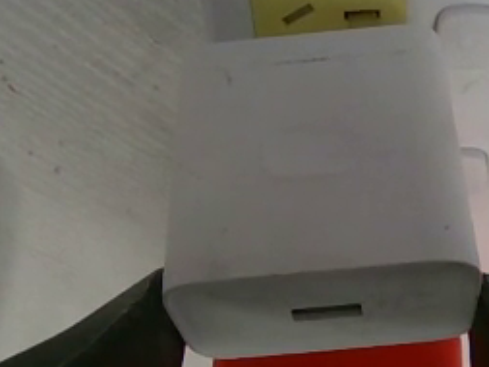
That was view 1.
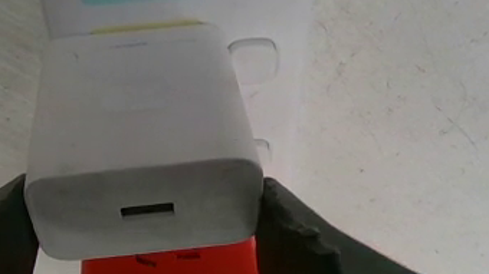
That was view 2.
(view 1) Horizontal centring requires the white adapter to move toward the left.
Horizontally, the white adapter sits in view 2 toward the left.
